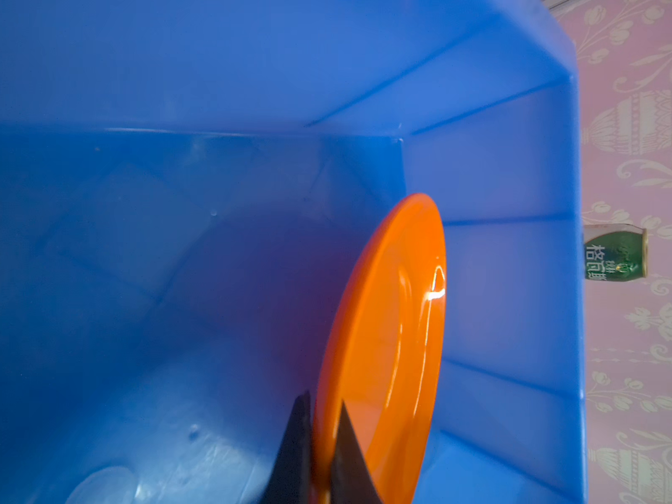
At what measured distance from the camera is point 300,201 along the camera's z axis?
0.456 feet

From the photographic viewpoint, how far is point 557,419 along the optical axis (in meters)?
0.173

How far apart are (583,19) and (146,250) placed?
2.129 ft

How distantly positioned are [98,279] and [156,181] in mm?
36

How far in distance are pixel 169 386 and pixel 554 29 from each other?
7.48 inches

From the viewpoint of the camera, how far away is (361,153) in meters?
0.171

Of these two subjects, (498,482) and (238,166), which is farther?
(498,482)

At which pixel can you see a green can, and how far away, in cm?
[615, 257], 34.2 cm

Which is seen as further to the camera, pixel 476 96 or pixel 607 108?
pixel 607 108

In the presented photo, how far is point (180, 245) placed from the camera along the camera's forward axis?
0.342ft

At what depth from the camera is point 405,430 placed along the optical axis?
0.166 metres

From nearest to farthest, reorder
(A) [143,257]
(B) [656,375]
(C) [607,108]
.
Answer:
(A) [143,257]
(C) [607,108]
(B) [656,375]

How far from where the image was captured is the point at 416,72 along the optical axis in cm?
9.9

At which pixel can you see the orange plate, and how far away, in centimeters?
(401, 326), 16.6 centimeters

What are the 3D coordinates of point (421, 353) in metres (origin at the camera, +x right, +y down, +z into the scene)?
(0.052, 0.058, 0.179)

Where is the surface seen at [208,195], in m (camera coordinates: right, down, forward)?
(-0.051, -0.021, 0.111)

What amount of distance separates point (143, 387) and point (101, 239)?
5.0 cm

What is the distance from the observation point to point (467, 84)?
12.4 centimetres

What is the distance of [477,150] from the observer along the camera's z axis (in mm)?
167
